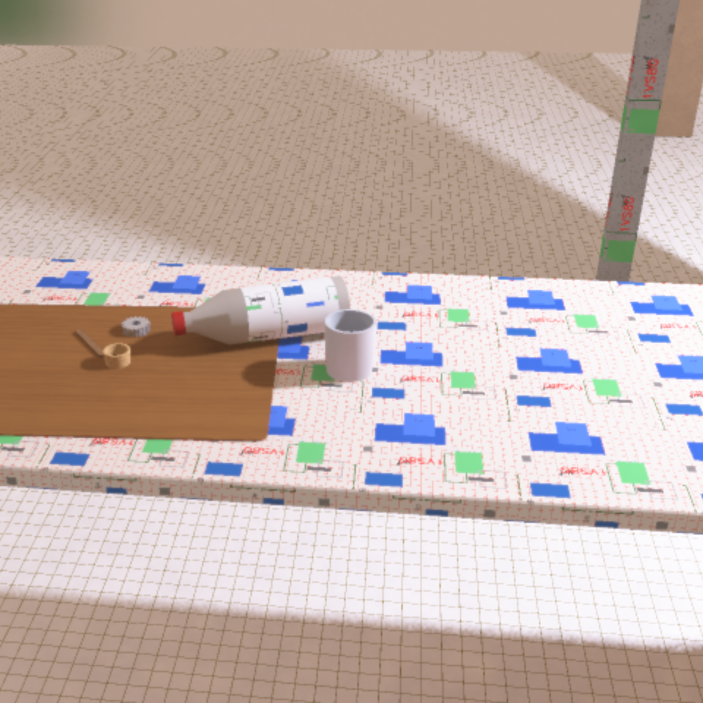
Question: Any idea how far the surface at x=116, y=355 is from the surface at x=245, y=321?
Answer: 17cm

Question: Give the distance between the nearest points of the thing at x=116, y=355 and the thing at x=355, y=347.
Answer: 24cm

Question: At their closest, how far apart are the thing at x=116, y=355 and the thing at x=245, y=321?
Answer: 6cm

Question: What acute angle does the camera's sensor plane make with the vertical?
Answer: 30°

